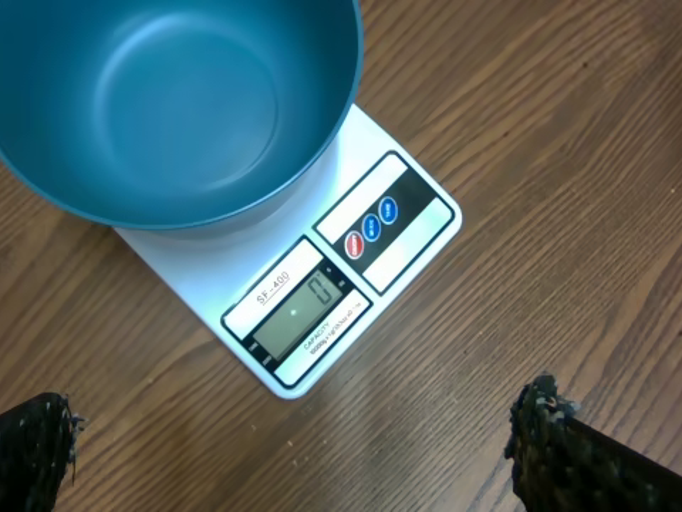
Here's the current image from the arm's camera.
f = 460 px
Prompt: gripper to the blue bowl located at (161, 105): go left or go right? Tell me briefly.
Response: Left.

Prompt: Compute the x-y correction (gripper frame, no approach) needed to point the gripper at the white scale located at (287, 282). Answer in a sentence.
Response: The gripper should go 0.5 centimeters to the left and 5.3 centimeters down.

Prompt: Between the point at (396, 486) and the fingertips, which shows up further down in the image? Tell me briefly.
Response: In the image, the point at (396, 486) appears further down.

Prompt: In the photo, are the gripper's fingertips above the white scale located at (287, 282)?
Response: No.

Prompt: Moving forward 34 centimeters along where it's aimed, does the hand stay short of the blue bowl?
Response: no

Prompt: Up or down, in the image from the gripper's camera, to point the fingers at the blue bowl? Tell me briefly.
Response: Camera frame says up.

